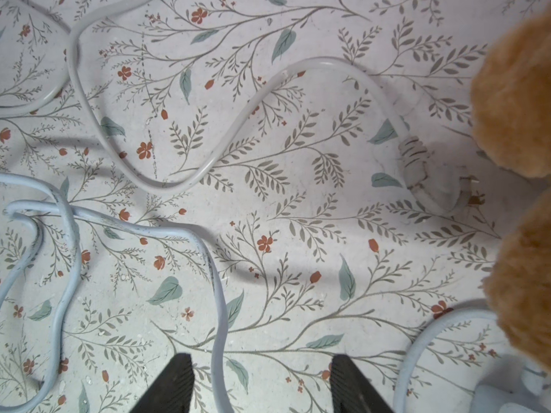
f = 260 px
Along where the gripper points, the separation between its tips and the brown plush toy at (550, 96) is 3.5 cm.
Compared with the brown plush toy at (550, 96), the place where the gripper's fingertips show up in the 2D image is lower.
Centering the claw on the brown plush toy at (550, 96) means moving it 9.9 cm to the right and 8.5 cm up.
